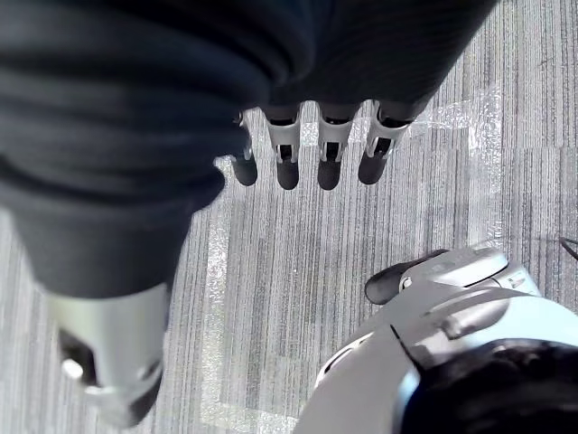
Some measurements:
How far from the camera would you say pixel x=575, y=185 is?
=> 49.7 centimetres
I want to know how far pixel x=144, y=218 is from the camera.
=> 5.6 centimetres
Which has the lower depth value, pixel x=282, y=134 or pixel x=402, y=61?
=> pixel x=402, y=61
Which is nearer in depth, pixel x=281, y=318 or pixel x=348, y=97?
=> pixel x=348, y=97
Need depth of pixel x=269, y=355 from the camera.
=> 61.2 centimetres
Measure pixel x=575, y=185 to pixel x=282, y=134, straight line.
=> 65.2 centimetres
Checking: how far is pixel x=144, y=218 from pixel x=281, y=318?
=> 59.2 centimetres
